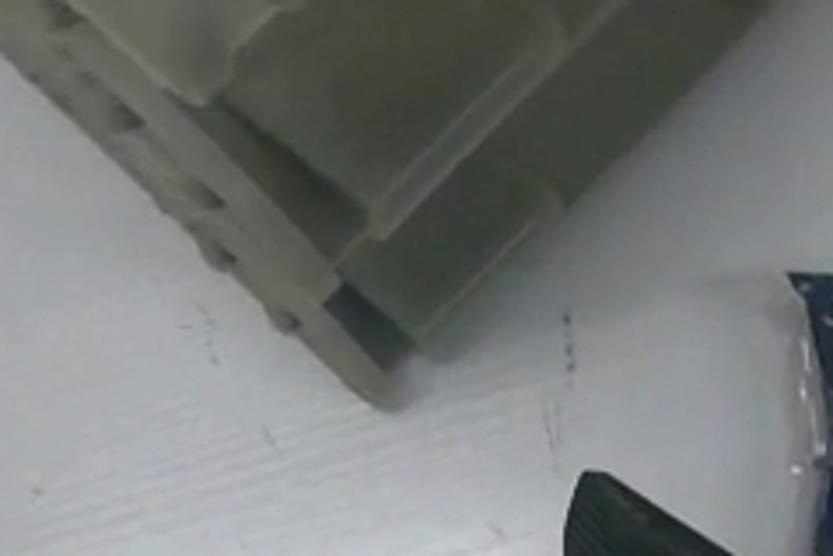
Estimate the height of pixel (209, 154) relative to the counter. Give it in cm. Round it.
14

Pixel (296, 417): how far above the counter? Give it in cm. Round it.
0

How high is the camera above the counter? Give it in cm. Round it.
39

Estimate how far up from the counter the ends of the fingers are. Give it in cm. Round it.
25

